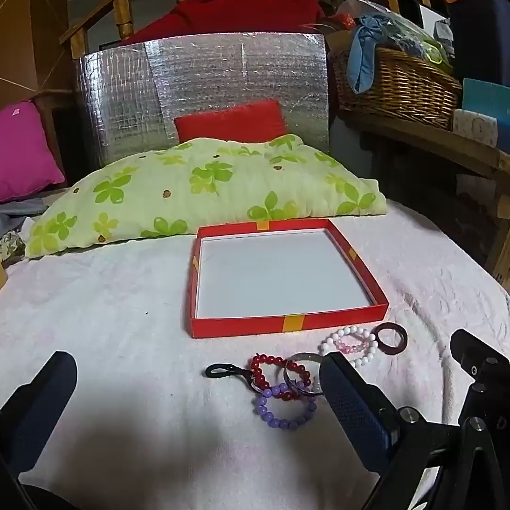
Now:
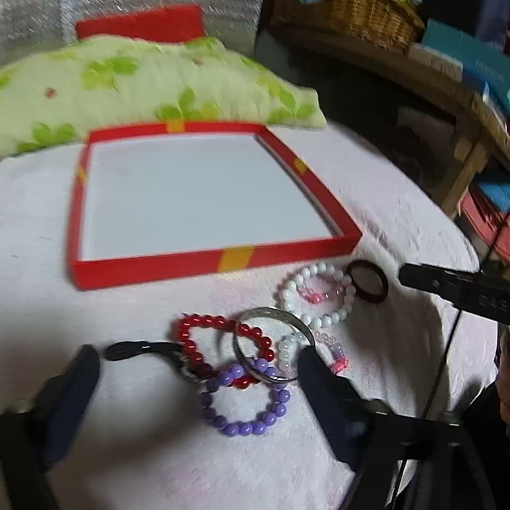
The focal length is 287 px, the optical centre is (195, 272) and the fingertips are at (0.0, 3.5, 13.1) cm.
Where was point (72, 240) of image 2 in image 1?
[189, 306]
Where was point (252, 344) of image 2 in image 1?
[297, 375]
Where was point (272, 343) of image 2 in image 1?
[311, 375]
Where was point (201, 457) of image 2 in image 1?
[254, 439]
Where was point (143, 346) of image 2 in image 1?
[230, 370]
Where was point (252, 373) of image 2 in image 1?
[294, 389]
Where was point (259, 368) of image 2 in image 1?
[299, 387]
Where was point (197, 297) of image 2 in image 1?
[267, 346]
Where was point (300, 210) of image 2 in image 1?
[349, 286]
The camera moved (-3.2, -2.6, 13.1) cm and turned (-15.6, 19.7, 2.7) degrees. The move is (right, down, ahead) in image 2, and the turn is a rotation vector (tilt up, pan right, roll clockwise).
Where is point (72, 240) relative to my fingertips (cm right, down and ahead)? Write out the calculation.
Same point in image 1: (189, 306)
Lens distortion: too large to triangulate
Estimated depth ~ 22.1 cm
Right of the camera ~ -10.2 cm
Down from the camera ~ -2.6 cm
From the fingertips = (right, down, depth) - fingertips = (-10.2, -2.6, 22.1) - (0.0, 3.5, 13.1) = (-10.2, -6.1, 9.0) cm
Between the fingers? no
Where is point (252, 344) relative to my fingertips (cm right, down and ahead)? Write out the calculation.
Same point in image 1: (297, 375)
Lens distortion: too large to triangulate
Estimated depth ~ 20.1 cm
Right of the camera ~ 4.1 cm
Down from the camera ~ 5.3 cm
From the fingertips = (right, down, depth) - fingertips = (4.1, 5.3, 20.1) - (0.0, 3.5, 13.1) = (4.1, 1.8, 7.0) cm
Between the fingers? no
